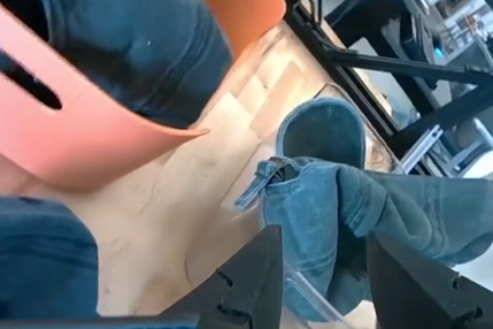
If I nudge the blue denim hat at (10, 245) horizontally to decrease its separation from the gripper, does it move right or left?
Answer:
right
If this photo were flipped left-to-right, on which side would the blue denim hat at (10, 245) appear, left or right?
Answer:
right
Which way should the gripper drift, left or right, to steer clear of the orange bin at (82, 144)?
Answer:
right
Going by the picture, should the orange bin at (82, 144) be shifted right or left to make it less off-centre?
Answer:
right
